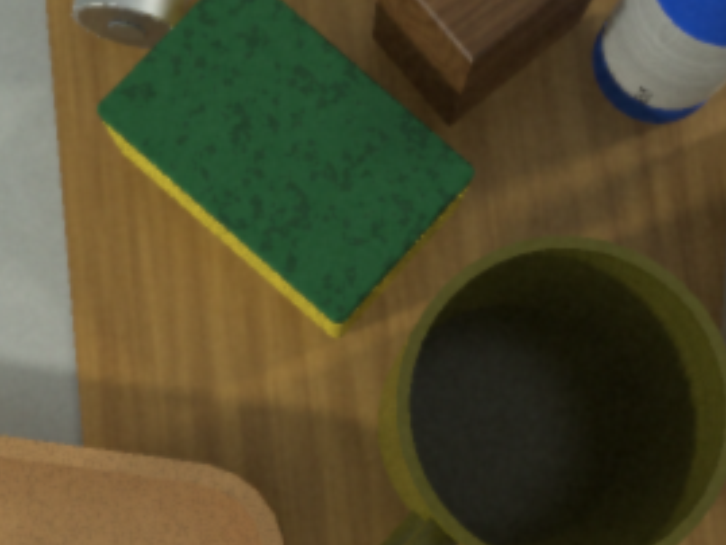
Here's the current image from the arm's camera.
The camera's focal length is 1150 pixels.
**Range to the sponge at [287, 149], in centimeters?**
32.7 cm.

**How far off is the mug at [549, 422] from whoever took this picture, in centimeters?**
35.1 cm.

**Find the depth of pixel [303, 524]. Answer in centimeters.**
34.7 cm.

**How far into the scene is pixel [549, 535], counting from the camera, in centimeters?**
34.5 cm.

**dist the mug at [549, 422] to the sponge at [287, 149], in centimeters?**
11.6 cm.

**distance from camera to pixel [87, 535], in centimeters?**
34.2 cm.

